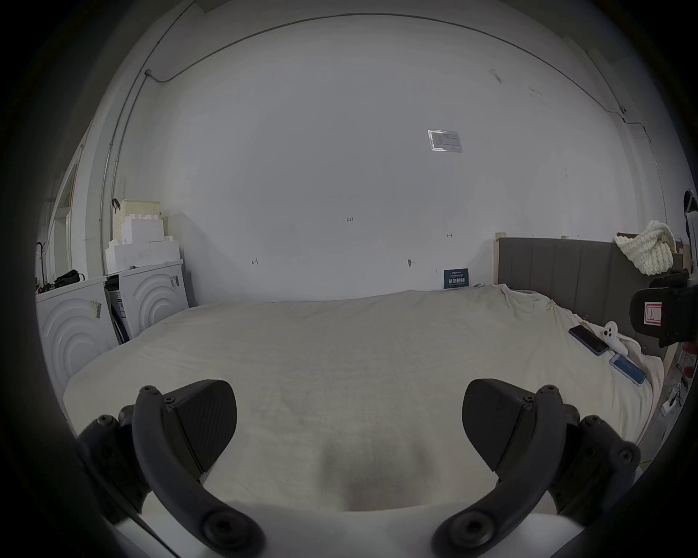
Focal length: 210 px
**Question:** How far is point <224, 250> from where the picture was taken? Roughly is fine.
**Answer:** That's 1.26 m.

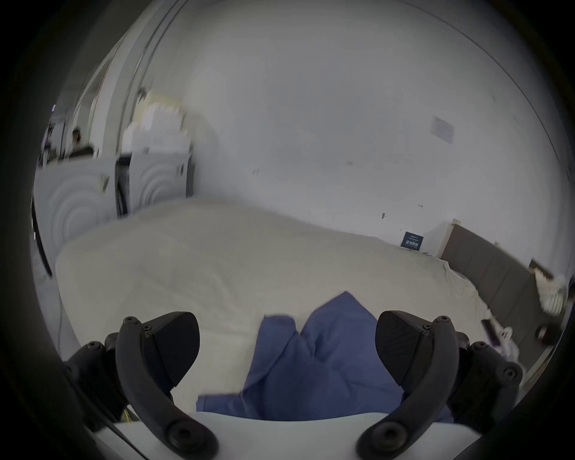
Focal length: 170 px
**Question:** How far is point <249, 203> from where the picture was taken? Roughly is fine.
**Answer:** That's 1.30 m.

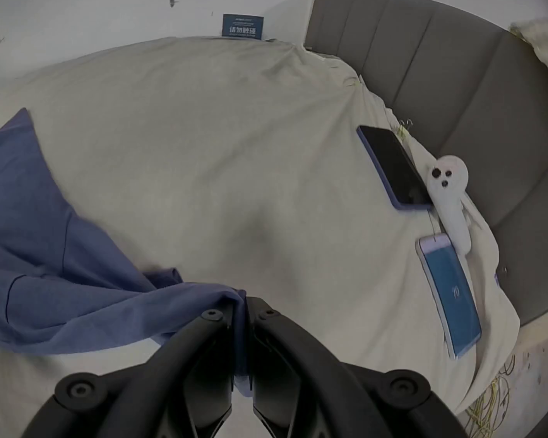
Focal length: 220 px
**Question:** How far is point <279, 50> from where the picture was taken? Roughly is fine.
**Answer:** That's 0.57 m.

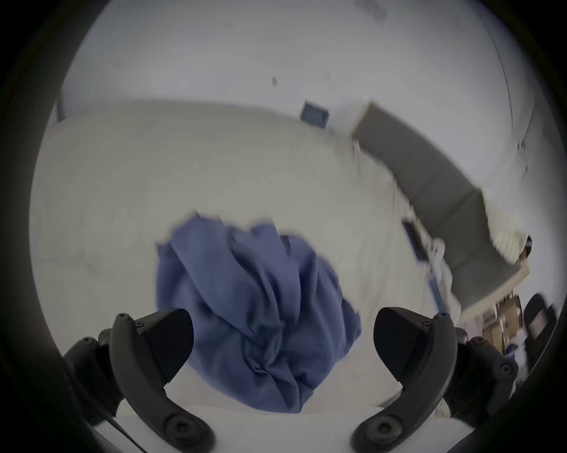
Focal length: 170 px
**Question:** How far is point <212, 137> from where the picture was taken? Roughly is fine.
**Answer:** That's 0.38 m.

